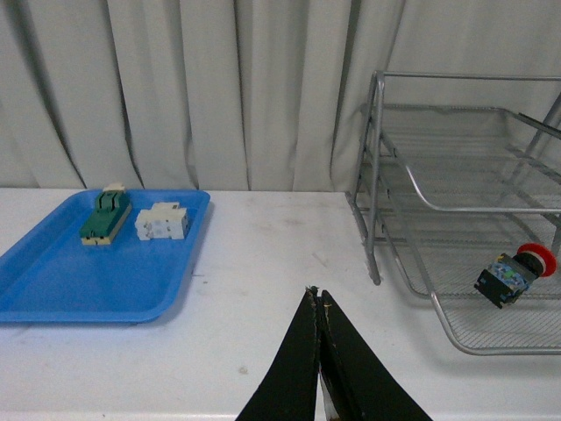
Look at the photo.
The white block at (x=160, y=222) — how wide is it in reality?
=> 8.0 centimeters
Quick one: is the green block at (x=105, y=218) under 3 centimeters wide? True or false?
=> false
